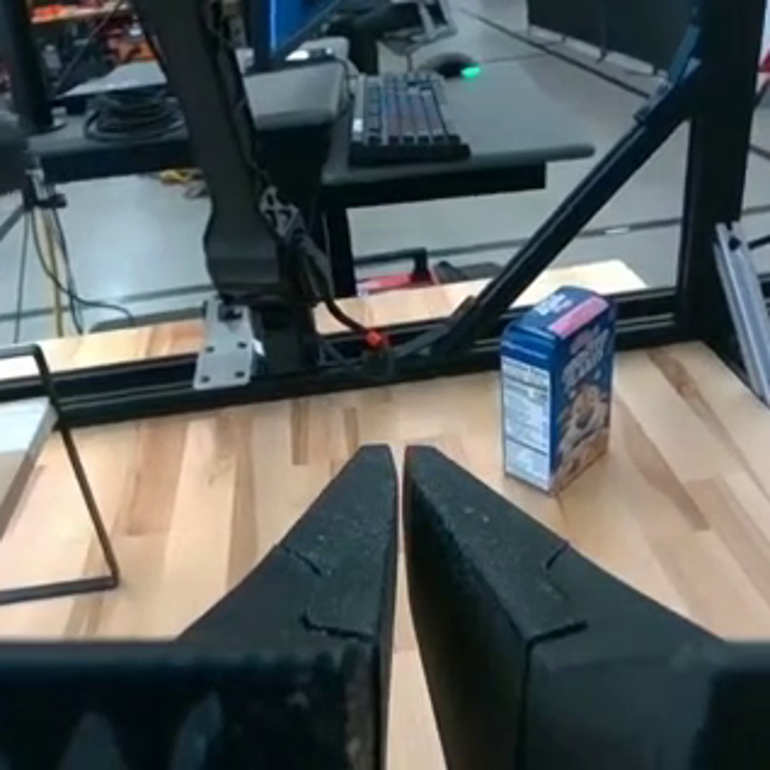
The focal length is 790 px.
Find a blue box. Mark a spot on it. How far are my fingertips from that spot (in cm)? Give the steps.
Where the fingertips would meet: at (399, 478), depth ≈ 11.0 cm
Blue box: at (558, 342), depth ≈ 48.0 cm
Ahead = object depth − fingertip depth = 48.0 − 11.0 = 37.0 cm
Right of the fingertips ≈ 13.2 cm
Down from the fingertips ≈ -1.8 cm
Straight-line distance = √(ahead² + right² + down²) = √(37.0² + 13.2² + (-1.8)²) = 39.3 cm
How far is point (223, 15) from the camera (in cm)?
50.6
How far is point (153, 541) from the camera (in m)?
0.546
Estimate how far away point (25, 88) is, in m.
1.080
